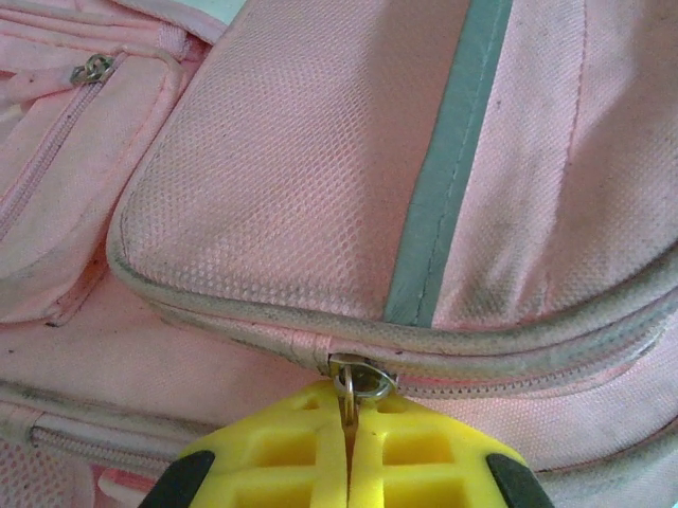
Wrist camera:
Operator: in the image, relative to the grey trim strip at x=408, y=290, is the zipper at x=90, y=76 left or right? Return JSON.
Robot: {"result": "left"}
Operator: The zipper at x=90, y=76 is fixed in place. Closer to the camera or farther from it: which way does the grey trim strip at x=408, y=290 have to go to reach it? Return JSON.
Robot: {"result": "farther"}
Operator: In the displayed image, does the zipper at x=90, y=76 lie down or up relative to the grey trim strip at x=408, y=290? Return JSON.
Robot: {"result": "up"}
